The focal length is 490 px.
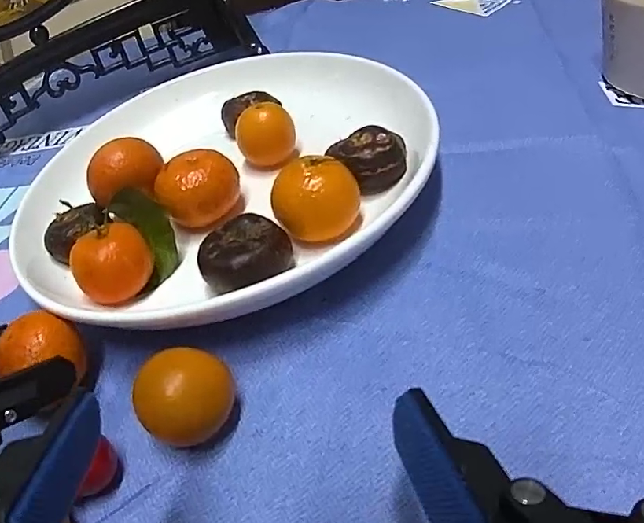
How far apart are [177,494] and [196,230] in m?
0.14

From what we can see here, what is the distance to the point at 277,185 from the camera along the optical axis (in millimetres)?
218

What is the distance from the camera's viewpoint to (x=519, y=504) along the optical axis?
0.07 m

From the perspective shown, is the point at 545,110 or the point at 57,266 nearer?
the point at 57,266

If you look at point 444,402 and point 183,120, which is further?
point 183,120

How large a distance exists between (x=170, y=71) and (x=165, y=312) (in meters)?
0.36

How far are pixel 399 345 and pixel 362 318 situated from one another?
21 mm

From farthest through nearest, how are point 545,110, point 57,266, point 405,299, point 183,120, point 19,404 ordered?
point 183,120 > point 545,110 > point 57,266 > point 405,299 > point 19,404

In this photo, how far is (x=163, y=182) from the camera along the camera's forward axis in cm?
23.7

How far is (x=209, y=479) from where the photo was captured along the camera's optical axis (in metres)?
0.16

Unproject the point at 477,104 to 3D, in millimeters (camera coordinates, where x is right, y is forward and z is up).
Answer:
(109, 306, 106)

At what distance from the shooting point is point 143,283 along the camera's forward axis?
21.8 centimetres

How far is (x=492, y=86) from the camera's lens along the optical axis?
0.32 meters

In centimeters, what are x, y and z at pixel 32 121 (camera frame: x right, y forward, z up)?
(-29.8, 42.6, 15.1)

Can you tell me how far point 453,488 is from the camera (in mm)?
84

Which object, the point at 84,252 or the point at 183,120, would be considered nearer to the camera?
the point at 84,252

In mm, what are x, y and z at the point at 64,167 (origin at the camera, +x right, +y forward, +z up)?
(-178, 299, 67)

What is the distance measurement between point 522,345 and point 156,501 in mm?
152

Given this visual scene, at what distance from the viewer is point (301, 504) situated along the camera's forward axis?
151 mm

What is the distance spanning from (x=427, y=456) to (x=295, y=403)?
0.09 metres

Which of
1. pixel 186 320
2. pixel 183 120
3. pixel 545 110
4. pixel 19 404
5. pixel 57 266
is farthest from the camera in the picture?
pixel 183 120

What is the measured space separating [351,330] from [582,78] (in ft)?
0.91

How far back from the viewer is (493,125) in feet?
0.94
